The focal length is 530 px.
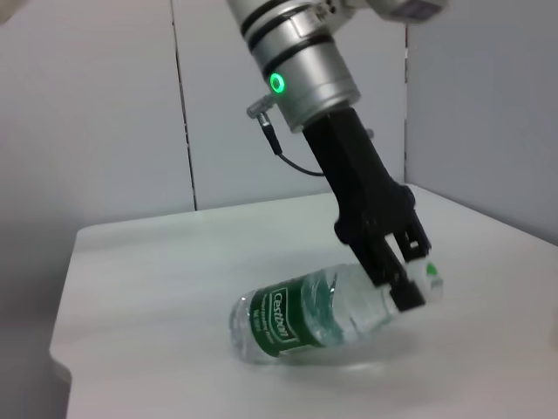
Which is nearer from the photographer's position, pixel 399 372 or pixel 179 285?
pixel 399 372

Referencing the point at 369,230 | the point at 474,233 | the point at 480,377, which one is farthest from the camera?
the point at 474,233

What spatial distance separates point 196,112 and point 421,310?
0.521 meters

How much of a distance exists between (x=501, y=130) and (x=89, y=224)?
65.7cm

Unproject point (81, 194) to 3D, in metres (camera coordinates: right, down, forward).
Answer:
(-0.330, -0.027, 0.864)

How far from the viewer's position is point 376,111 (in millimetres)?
960

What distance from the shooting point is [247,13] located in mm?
380

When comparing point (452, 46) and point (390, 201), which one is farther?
point (452, 46)

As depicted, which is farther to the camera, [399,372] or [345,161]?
[399,372]

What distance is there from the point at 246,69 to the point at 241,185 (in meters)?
0.199

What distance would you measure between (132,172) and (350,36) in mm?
434

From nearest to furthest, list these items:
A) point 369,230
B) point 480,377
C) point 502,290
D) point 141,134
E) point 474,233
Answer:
point 369,230 < point 480,377 < point 502,290 < point 474,233 < point 141,134

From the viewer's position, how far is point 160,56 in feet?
2.749

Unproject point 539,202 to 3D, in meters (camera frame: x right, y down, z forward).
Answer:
(0.337, -0.012, 0.706)

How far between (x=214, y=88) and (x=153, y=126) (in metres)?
0.118

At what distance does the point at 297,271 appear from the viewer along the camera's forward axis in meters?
0.649

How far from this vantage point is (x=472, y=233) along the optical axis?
0.732 m

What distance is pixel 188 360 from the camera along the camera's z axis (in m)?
0.473

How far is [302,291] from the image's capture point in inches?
16.15

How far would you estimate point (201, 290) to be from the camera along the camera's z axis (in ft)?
2.009

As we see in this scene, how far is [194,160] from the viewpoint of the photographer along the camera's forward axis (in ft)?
2.967

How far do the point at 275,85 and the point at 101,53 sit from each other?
1.735ft

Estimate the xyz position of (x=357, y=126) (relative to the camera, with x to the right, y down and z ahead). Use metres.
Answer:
(0.051, -0.060, 0.375)
